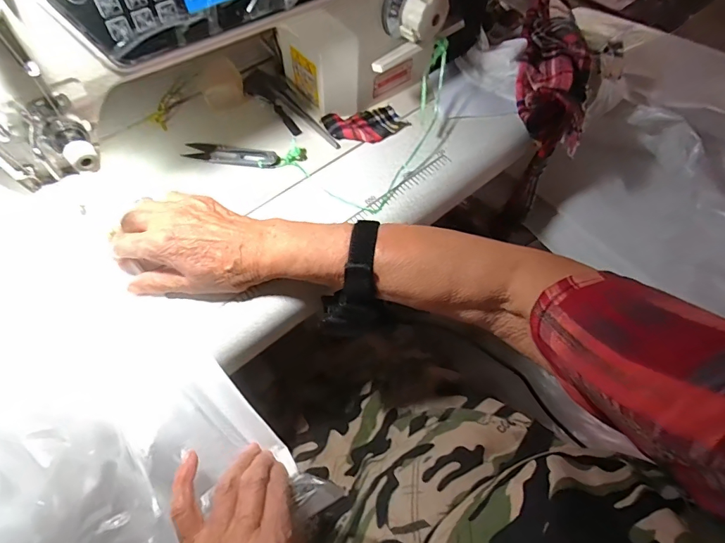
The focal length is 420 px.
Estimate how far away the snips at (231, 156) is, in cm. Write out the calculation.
Edge pixels: (186, 145), (279, 157)
Actual span ≈ 9.8 cm
Span in pixels = √((279 - 186)² + (157 - 145)²) = 94 px
Distance = focal length · actual span / span in pixels = 420 · 9.8 / 94 = 43.8 cm
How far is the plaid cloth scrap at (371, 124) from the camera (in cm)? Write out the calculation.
Edge pixels: (329, 133), (409, 122)
Actual span ≈ 8.9 cm
Span in pixels = √((409 - 329)² + (133 - 122)²) = 81 px
Distance = focal length · actual span / span in pixels = 420 · 8.9 / 81 = 46.1 cm
